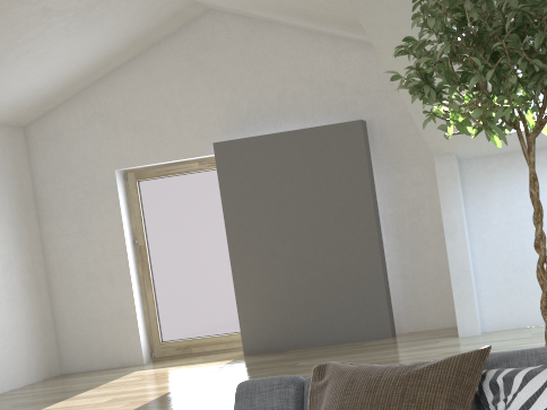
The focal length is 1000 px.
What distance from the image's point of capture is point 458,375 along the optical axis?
268 centimetres

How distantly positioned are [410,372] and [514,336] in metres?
6.23

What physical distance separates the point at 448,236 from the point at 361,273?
4.27 feet

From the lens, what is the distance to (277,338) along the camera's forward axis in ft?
34.6

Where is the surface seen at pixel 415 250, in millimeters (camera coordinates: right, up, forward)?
(1462, -468, 10379)

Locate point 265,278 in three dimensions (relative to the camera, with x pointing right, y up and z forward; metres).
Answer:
(-0.08, -0.77, 10.60)

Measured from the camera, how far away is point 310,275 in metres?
10.4

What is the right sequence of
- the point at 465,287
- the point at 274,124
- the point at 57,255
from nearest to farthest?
1. the point at 465,287
2. the point at 274,124
3. the point at 57,255

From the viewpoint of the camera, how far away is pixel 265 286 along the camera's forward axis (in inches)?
417

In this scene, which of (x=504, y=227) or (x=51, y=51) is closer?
(x=504, y=227)

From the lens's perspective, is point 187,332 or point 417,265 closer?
point 417,265

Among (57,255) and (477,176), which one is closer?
(477,176)

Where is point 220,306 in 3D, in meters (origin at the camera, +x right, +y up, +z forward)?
(-0.57, -1.13, 11.33)

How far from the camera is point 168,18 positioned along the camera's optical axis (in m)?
10.8

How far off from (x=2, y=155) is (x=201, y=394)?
4.44 metres

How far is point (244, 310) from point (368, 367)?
789cm

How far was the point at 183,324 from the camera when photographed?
11483 millimetres

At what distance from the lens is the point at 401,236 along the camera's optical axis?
34.2 feet

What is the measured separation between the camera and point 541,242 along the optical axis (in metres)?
3.20

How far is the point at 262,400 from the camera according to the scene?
119 inches

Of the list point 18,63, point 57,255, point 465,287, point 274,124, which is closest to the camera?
point 465,287

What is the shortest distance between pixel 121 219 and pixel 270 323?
2119 mm

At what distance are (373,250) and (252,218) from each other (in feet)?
4.35
